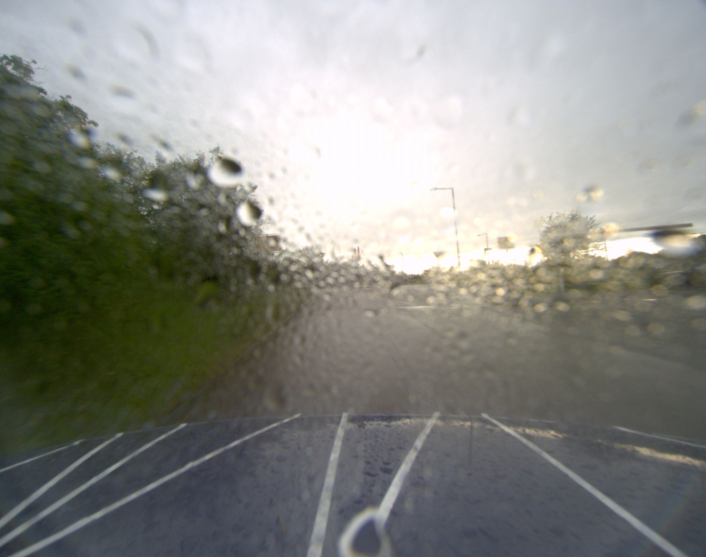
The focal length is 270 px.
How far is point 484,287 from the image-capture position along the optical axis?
20.7 m

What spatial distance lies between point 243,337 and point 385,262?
71.6 m

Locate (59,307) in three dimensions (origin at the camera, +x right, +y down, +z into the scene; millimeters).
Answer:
(-2773, 269, 2495)

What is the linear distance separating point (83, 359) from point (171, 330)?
13.9 ft

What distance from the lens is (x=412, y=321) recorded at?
27.8 feet

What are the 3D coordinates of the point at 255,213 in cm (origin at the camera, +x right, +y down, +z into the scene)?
(-460, -309, 1269)

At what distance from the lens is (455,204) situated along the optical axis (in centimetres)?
2282

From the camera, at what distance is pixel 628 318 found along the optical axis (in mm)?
7138

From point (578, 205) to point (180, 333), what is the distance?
3337cm

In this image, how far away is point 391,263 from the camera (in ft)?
247

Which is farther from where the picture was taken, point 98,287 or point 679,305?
point 679,305

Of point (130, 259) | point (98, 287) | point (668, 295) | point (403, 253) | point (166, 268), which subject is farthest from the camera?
point (403, 253)

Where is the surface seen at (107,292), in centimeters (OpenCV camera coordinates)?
(-287, 16, 310)

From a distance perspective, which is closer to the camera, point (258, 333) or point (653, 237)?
point (258, 333)

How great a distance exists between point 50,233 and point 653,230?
1369 centimetres

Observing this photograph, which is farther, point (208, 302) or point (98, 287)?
point (208, 302)

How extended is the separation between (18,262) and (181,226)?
886 centimetres

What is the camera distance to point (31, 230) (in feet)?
8.47

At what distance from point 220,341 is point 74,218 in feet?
11.6

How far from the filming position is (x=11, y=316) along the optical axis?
7.13ft

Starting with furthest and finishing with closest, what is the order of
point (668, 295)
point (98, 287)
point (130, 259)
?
point (668, 295), point (130, 259), point (98, 287)

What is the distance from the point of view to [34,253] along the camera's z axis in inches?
91.6

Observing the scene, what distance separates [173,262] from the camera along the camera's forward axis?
19.5 feet
